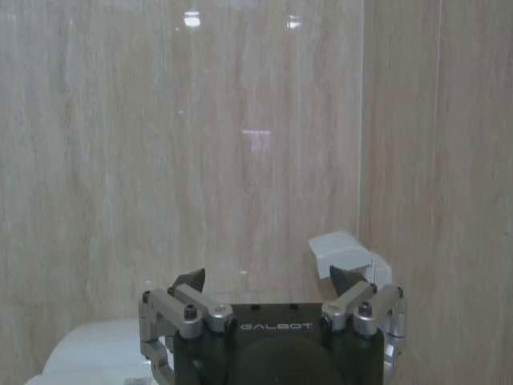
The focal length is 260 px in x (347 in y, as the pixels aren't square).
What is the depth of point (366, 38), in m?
0.584
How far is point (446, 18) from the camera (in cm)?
35.7
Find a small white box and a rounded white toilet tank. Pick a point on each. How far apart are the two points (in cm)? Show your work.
Small white box: pixel (343, 253), depth ~ 48.8 cm
Rounded white toilet tank: pixel (95, 348), depth ~ 45.2 cm
Difference across the image ~ 47.0 cm
Depth difference = 48.8 - 45.2 = 3.6 cm
Straight-line distance = sqrt(difference across the image**2 + depth difference**2) = sqrt(47.0**2 + 3.6**2) = 47.1 cm
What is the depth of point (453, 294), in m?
0.358
